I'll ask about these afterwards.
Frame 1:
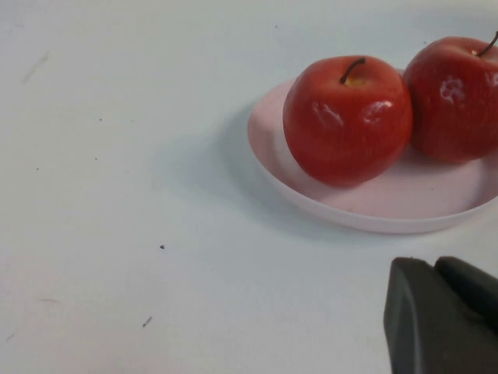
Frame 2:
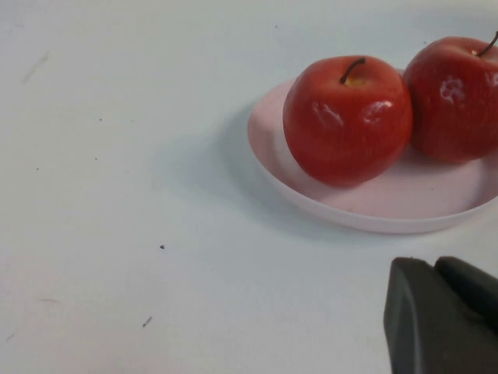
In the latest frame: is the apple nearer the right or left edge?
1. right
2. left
1
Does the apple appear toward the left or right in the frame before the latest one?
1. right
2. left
1
